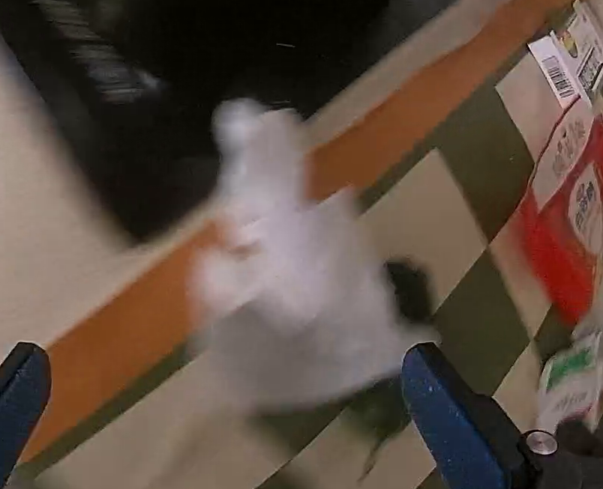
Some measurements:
In terms of depth, which comes first from the camera: the spot at pixel 160,433 or the spot at pixel 486,14?
The spot at pixel 160,433 is nearer.
I'd like to know the distance between the spot at pixel 219,246 and the spot at pixel 486,14.
Approximately 243 mm.
How far off is the spot at pixel 516,368 from whoever took this picture?
About 258 mm.
For this image, determine the depth of the spot at pixel 440,297.
The camera is 227 mm from the spot at pixel 440,297.
Please tell me the depth of the spot at pixel 219,246 as seen from the camera.
Somewhere near 173 mm.
What distance separates the spot at pixel 121,172 from the camera?
Approximately 163 mm.
